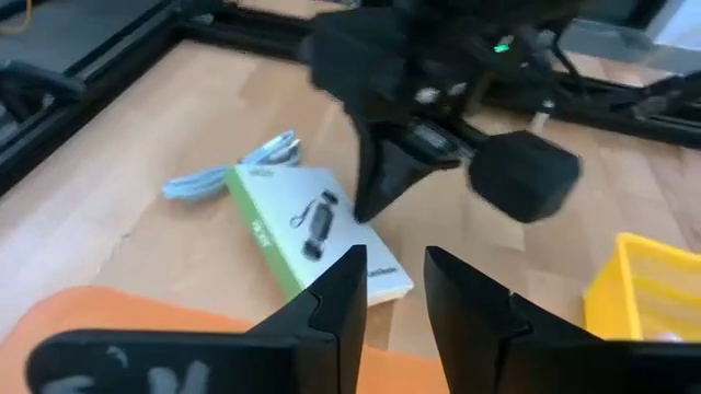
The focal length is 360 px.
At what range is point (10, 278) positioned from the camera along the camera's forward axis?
21.4 centimetres

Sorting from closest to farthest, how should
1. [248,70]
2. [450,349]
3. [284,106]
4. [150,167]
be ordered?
[450,349]
[150,167]
[284,106]
[248,70]

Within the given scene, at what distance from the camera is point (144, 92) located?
0.341m

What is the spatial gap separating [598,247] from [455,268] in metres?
0.260

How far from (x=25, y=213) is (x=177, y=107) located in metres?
0.146

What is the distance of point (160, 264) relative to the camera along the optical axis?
231 millimetres

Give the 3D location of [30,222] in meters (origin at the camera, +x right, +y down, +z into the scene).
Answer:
(-0.221, 0.015, 0.239)

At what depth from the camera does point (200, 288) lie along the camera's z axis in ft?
0.735

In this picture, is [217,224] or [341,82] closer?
[341,82]

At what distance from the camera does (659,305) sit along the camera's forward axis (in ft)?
0.762

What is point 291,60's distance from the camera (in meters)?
0.406

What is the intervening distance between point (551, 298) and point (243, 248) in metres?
0.218

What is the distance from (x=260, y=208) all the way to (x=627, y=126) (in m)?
0.397

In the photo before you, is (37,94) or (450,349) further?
(37,94)

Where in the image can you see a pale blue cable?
[202, 184]

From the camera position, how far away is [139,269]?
0.227 metres

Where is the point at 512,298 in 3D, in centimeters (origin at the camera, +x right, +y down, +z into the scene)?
(3.2, 2.0, 7.0)

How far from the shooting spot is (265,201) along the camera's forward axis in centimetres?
23.1
